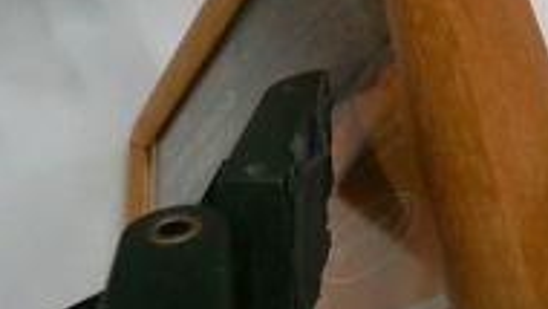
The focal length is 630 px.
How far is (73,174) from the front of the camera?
0.814 feet

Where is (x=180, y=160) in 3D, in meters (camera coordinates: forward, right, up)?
(0.213, -0.029, -0.001)

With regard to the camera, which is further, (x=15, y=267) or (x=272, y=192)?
(x=15, y=267)

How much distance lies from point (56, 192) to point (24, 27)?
0.07 m

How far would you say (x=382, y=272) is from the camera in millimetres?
88

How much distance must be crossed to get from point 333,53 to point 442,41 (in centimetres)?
3.7

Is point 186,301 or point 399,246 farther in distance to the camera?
point 399,246

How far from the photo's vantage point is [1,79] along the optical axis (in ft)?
0.86

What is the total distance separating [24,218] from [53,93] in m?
0.05

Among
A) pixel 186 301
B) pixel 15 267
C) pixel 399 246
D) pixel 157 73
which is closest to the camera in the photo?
pixel 186 301

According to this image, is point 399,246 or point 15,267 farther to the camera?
point 15,267

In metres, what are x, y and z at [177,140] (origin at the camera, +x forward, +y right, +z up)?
(0.220, -0.031, 0.005)

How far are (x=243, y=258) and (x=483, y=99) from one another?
36 mm

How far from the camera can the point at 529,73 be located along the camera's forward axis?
84 millimetres

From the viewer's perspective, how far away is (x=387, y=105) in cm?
9.2

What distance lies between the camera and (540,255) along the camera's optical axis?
0.07 metres

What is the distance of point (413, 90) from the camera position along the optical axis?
0.269 feet

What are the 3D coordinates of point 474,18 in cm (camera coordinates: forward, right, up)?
(8.5, 2.8, 1.9)

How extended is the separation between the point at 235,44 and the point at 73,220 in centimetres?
9.7

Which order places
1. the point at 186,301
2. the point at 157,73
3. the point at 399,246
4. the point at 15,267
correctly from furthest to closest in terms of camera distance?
the point at 157,73 > the point at 15,267 > the point at 399,246 > the point at 186,301

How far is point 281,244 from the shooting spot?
0.248 feet

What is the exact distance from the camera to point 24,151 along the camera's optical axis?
0.820 ft
